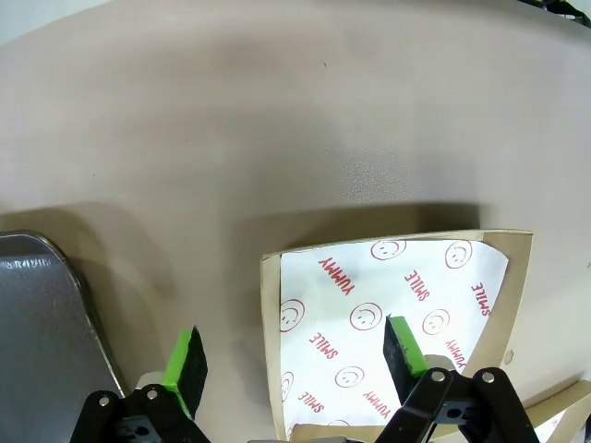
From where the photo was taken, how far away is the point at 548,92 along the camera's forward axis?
0.478ft

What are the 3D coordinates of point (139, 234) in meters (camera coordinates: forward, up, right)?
(0.150, -0.004, -0.075)

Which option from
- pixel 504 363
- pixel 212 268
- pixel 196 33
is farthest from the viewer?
pixel 504 363

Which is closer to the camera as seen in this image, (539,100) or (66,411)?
(539,100)

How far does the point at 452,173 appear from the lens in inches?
6.10

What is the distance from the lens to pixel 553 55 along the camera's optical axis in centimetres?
14.0

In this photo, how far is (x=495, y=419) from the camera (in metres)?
0.068

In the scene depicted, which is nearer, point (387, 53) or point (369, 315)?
point (387, 53)

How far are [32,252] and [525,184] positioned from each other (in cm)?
27.9

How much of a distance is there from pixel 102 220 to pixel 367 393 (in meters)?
0.183

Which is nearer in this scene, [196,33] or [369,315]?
[196,33]

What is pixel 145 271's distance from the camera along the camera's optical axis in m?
0.156

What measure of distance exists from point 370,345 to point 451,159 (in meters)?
0.111

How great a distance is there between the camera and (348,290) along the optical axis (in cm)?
16.8

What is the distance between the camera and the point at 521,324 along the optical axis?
19.0 centimetres

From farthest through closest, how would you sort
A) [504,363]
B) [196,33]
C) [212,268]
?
[504,363], [212,268], [196,33]

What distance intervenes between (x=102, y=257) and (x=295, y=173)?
107 millimetres

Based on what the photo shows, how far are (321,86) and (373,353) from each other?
14.6 centimetres

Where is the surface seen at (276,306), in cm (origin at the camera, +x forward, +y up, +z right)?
(16.4, -4.0, -0.9)

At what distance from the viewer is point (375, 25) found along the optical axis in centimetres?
13.2

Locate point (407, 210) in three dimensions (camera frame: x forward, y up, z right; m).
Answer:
(0.158, 0.008, 0.055)

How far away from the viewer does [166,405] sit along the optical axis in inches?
3.26

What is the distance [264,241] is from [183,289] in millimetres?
49
